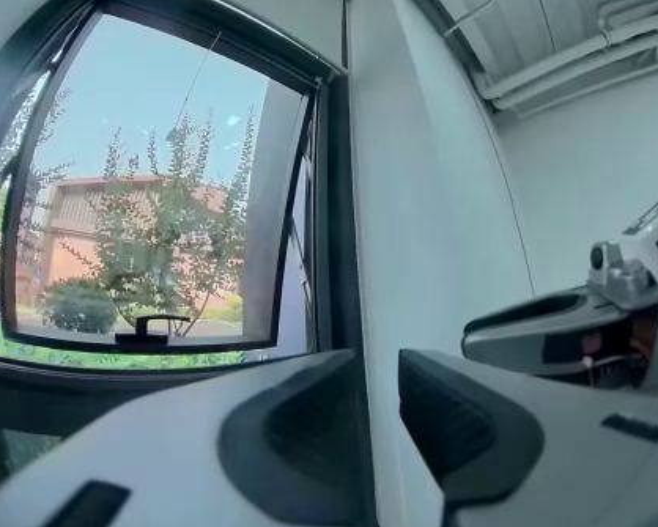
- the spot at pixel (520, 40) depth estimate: 895 millimetres
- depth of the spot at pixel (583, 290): 114 millimetres
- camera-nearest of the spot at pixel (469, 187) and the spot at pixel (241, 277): the spot at pixel (469, 187)
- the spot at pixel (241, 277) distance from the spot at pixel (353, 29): 960 millimetres
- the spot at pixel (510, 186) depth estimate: 862 millimetres
